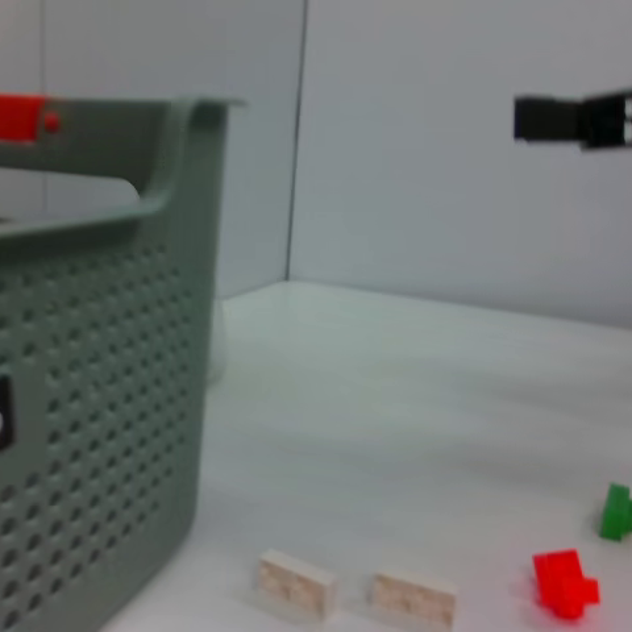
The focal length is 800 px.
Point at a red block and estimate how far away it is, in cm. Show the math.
Position in the image: (565, 591)
Edge pixels: (538, 590), (595, 580)
Size in the image = sqrt((595 - 538)^2 + (590 - 580)^2) = 58 px
Real size ≈ 2.2 cm
Depth = focal length * real size / size in the image = 800 * 2.2 / 58 = 30.3 cm
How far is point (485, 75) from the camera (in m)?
0.785
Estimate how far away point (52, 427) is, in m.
0.243
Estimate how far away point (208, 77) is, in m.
0.731
